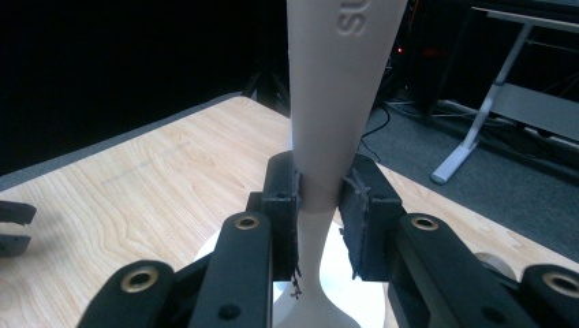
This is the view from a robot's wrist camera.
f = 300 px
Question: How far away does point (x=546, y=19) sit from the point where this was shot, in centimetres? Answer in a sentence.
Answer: The estimated depth of point (x=546, y=19) from the camera is 74.2 cm.

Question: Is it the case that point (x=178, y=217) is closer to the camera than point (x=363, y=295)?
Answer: nope

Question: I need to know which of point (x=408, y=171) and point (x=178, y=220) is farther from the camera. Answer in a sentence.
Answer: Of the two, point (x=408, y=171) and point (x=178, y=220), the farther is point (x=408, y=171).

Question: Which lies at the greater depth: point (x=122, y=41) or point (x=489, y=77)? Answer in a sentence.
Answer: Comparing point (x=489, y=77) and point (x=122, y=41), the more distant object is point (x=489, y=77).

